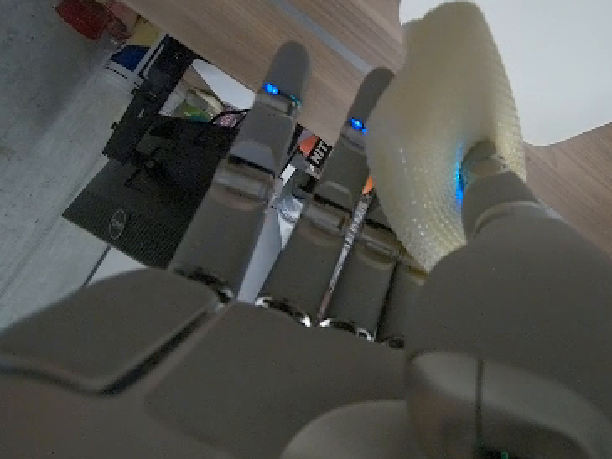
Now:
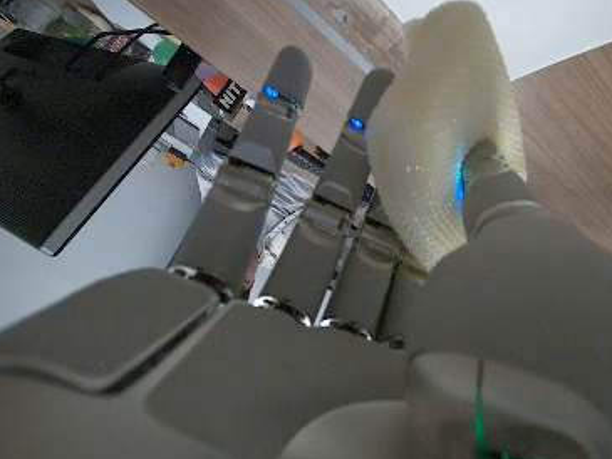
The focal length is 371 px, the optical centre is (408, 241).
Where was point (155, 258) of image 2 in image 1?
hidden
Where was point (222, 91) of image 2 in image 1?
[312, 150]
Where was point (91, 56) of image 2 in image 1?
[212, 131]
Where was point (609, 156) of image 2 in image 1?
out of view
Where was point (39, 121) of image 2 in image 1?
[179, 186]
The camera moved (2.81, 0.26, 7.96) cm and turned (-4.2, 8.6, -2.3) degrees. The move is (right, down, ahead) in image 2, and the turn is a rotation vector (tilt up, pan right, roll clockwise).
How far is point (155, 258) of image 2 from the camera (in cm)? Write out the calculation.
In image 1: hidden, so can't triangulate
Depth by eye ≈ 207.1 cm
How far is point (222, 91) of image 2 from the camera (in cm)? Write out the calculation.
In image 1: (312, 150)
Lens distortion: small, but non-square pixels can throw off triangulation
Depth by eye ≈ 76.4 cm
